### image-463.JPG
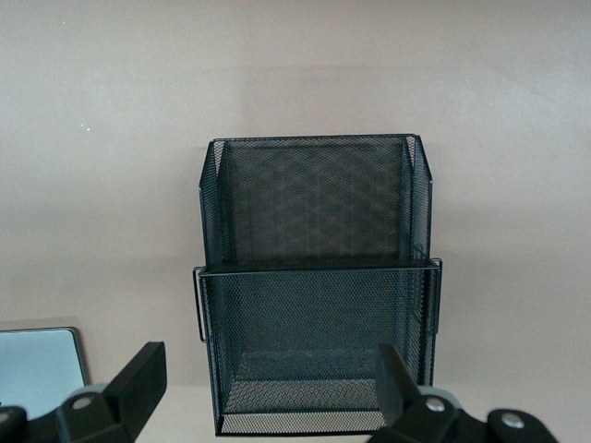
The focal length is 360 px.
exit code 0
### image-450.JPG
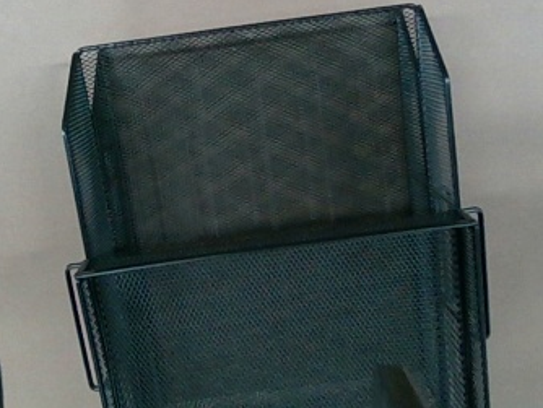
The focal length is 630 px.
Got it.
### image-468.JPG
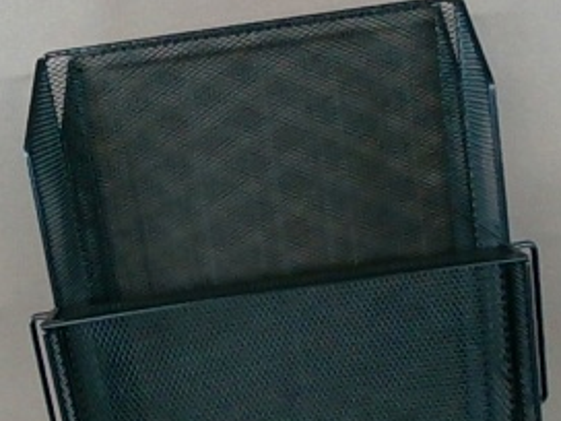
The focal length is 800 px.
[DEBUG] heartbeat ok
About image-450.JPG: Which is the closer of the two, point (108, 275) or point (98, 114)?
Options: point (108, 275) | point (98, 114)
point (108, 275)
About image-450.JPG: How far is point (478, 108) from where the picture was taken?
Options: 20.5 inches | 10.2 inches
20.5 inches
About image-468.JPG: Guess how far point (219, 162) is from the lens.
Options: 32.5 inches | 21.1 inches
21.1 inches
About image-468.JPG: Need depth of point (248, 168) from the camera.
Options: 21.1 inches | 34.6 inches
21.1 inches
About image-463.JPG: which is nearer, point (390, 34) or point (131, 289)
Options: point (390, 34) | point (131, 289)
point (390, 34)
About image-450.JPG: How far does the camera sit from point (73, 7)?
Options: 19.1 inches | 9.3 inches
19.1 inches
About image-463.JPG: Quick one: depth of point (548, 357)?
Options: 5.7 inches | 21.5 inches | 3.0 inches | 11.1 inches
21.5 inches
